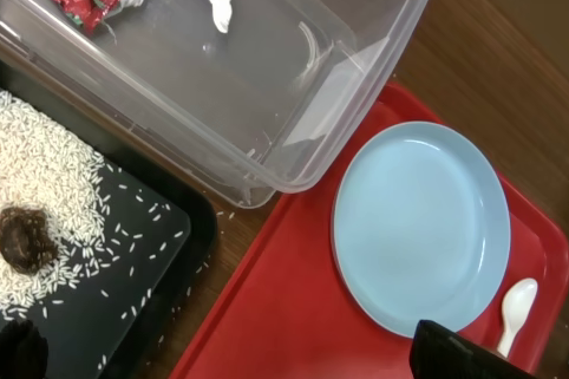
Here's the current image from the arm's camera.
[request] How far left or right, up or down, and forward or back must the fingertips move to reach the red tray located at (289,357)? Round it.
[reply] right 5 cm, then down 17 cm, then forward 15 cm
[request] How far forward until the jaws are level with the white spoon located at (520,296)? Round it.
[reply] roughly 22 cm
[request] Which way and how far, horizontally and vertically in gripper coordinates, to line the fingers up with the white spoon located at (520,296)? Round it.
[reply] right 28 cm, then down 17 cm
